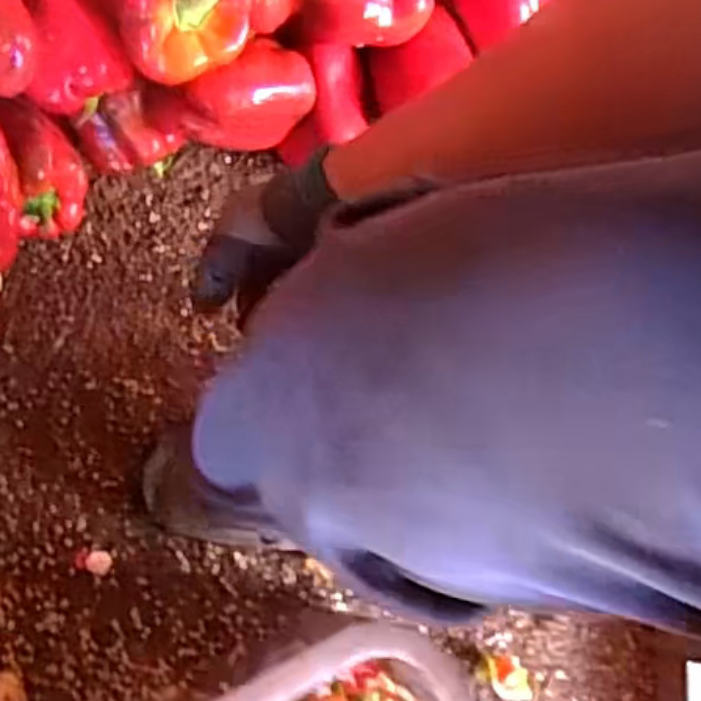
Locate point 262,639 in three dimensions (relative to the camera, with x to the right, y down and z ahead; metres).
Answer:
(-0.070, 0.217, 0.697)

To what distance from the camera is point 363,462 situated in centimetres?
24.4

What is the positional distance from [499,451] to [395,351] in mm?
36

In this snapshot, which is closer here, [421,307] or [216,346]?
[421,307]

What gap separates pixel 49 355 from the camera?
0.739m

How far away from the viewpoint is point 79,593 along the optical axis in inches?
27.32

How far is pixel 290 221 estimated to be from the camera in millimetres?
498

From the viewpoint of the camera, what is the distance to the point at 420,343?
0.240m

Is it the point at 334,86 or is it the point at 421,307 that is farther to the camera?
the point at 334,86

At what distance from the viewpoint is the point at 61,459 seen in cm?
71.6

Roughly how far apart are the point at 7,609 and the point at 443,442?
562mm

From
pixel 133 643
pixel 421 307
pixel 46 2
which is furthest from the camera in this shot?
pixel 133 643

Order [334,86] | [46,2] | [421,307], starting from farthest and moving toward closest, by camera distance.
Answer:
[334,86] → [46,2] → [421,307]

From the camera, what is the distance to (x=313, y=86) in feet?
2.427

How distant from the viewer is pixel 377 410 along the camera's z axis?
0.792 ft

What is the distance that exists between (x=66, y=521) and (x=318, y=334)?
51.7 centimetres

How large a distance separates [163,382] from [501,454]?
0.543 metres

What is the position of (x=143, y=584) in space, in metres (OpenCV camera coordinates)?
(-0.163, 0.181, 0.701)

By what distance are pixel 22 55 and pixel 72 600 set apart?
41.1 cm

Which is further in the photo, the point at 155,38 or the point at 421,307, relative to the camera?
the point at 155,38

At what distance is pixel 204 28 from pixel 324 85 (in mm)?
144

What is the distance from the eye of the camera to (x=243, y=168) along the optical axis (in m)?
0.797

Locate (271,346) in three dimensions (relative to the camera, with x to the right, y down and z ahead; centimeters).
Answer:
(-2.5, -0.2, 27.6)
